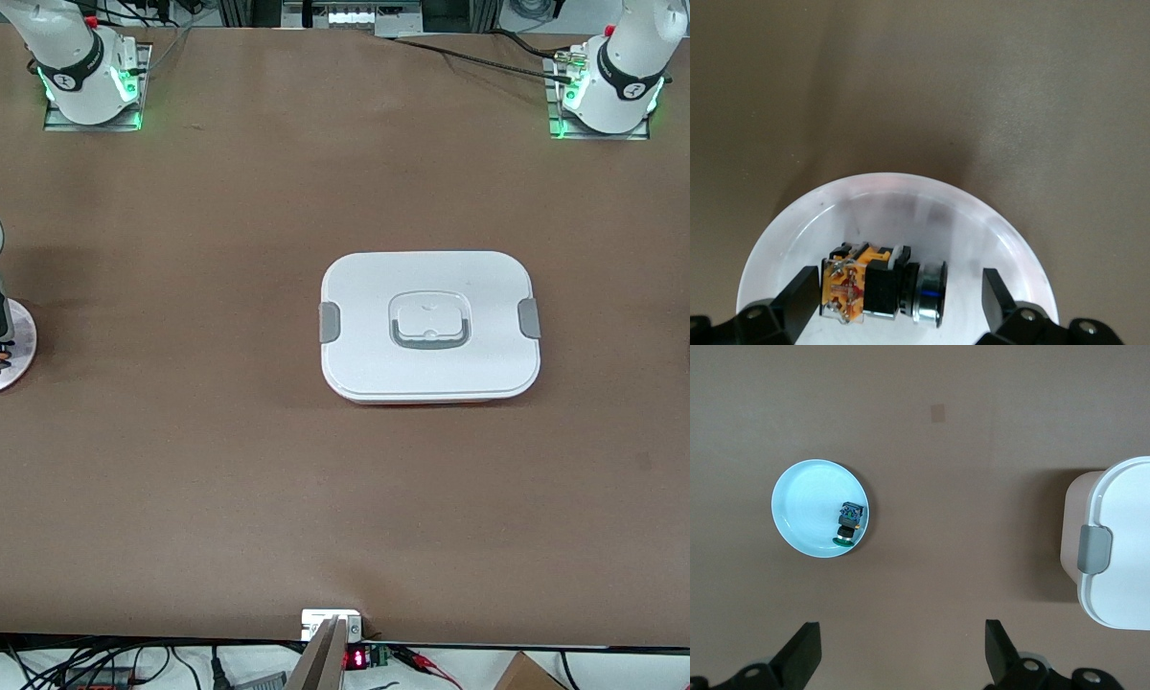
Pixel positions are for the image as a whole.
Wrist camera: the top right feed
> Which direction, left or right, aligns the end effector with the orange switch at (877, 287)?
Left for the orange switch at (877, 287).
> From the hand camera, give the pale pink plate at (905, 187)'s vertical offset from the gripper centerline. Roughly is fine.
Moving 5 centimeters up aligns it.
